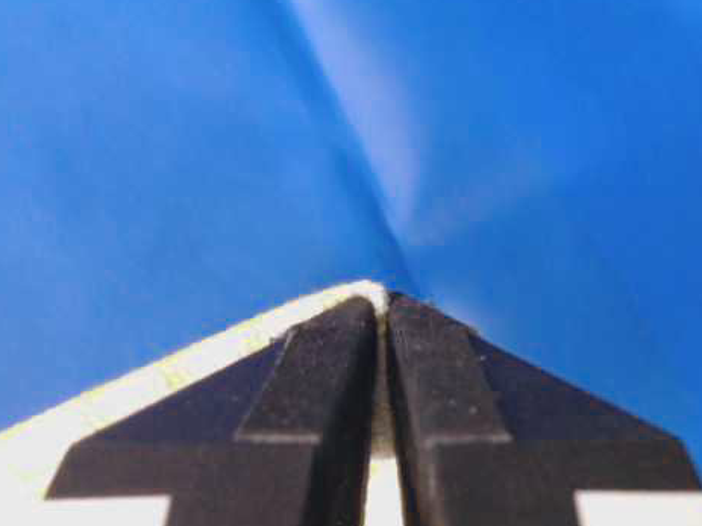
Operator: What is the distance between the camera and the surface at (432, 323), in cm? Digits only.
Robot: 12.6
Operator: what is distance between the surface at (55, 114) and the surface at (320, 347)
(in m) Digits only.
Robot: 0.189
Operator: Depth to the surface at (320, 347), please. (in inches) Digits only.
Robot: 4.6
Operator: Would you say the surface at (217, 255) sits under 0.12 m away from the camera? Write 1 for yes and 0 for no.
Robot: 0
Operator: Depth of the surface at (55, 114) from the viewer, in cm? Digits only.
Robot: 28.1
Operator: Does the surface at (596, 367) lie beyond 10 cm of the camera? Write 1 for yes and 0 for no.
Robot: 1
